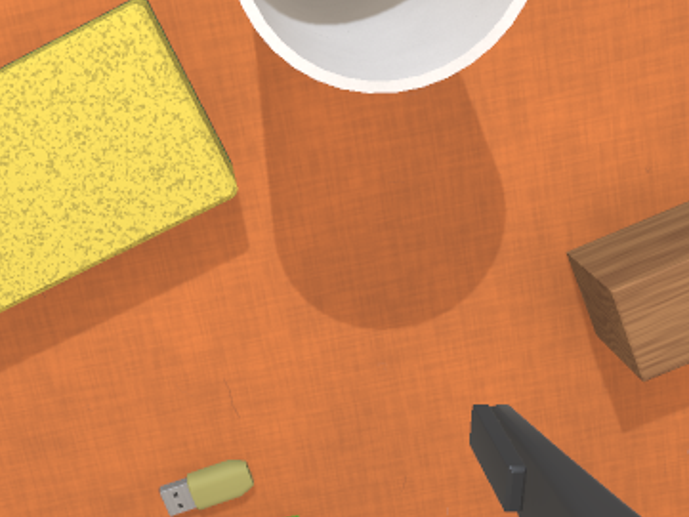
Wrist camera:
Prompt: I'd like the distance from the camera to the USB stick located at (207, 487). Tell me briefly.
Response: The depth is 0.391 m.

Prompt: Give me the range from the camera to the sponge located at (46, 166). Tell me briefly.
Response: Roughly 0.313 m from the viewpoint.

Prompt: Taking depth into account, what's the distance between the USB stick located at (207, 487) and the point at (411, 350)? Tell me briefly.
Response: Approximately 0.097 m.

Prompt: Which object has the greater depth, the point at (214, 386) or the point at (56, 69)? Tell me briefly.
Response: It's the point at (214, 386).

